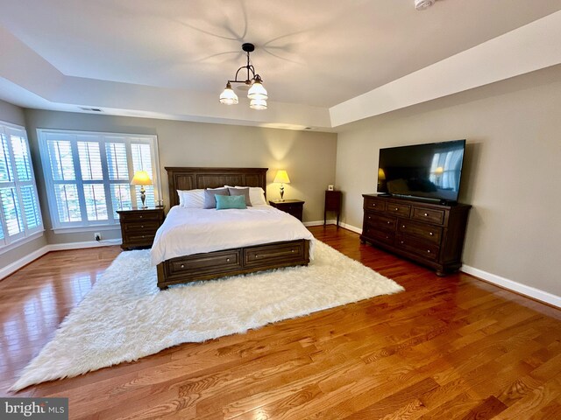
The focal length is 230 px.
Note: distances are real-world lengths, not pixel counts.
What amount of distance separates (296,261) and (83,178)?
4045mm

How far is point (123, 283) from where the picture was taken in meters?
2.89

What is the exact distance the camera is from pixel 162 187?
4.63 m

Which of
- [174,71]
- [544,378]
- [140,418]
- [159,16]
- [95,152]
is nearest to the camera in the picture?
[140,418]

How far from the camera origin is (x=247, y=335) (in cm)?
206

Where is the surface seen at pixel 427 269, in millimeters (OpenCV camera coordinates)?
(2182, 879, 3439)

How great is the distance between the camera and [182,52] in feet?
8.68

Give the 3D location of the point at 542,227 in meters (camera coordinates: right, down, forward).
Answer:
(2.97, 0.20, 2.63)

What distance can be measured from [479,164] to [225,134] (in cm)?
436

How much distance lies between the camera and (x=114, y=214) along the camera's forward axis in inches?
173

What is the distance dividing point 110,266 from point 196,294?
5.73 ft

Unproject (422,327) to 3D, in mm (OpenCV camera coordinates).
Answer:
(1345, 1113, 2186)

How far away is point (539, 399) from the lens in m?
1.51

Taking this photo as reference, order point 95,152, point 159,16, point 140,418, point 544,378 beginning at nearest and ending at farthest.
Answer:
point 140,418, point 544,378, point 159,16, point 95,152

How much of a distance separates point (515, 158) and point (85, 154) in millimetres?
6443

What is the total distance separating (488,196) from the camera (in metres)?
3.07

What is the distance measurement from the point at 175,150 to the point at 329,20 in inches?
142

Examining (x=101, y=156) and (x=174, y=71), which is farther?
(x=101, y=156)

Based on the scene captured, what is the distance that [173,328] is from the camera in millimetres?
2113

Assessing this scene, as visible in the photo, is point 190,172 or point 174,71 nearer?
point 174,71

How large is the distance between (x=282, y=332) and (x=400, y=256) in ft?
8.80

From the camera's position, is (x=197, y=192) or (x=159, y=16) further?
(x=197, y=192)

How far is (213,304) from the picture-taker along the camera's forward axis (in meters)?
2.46
